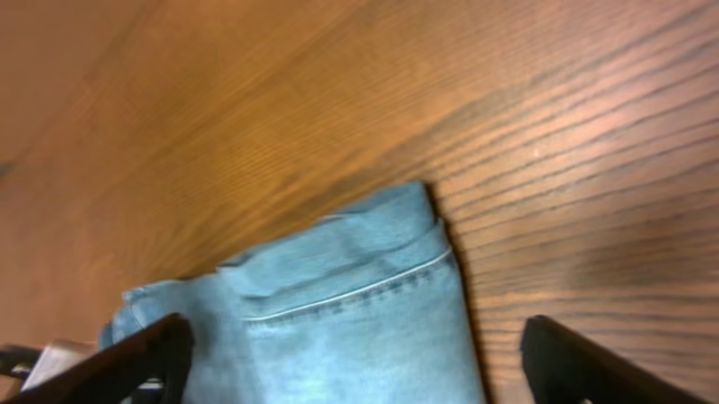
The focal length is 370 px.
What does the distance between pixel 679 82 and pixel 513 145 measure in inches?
3.04

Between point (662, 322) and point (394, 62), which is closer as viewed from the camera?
point (662, 322)

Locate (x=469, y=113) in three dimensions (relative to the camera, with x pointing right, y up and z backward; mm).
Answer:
(70, 54, -226)

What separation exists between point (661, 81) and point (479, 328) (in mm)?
166

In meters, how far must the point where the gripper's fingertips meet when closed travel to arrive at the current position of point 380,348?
0.17

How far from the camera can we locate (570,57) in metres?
0.19

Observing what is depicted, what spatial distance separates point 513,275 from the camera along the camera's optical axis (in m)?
0.22

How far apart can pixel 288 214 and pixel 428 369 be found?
0.550ft

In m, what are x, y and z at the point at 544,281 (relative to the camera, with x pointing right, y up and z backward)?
(0.108, -0.047, -0.209)

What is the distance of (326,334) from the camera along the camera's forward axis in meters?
0.27

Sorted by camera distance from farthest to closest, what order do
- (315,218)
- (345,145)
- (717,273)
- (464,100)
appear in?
1. (315,218)
2. (345,145)
3. (464,100)
4. (717,273)

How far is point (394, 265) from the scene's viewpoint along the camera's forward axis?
0.772ft

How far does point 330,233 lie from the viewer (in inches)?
9.83

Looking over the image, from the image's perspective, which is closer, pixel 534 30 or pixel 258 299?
pixel 534 30

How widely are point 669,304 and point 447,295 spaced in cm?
10.8

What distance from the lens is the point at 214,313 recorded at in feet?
1.14

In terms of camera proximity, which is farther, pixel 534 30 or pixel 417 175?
pixel 417 175

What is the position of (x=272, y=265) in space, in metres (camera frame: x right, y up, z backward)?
(-0.065, -0.050, -0.281)

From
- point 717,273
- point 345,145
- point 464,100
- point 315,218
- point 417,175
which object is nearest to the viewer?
point 717,273

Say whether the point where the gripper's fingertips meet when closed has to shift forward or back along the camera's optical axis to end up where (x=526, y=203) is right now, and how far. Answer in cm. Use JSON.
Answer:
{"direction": "forward", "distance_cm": 11.7}

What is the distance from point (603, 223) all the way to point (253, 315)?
0.867 ft

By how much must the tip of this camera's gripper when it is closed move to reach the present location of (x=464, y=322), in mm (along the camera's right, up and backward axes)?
(67, -41, -129)

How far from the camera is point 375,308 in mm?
245

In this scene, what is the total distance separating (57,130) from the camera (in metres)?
0.61

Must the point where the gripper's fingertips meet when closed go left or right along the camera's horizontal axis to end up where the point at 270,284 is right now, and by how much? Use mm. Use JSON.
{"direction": "left", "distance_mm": 69}

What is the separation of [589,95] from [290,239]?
20.6 centimetres

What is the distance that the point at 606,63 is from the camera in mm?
185
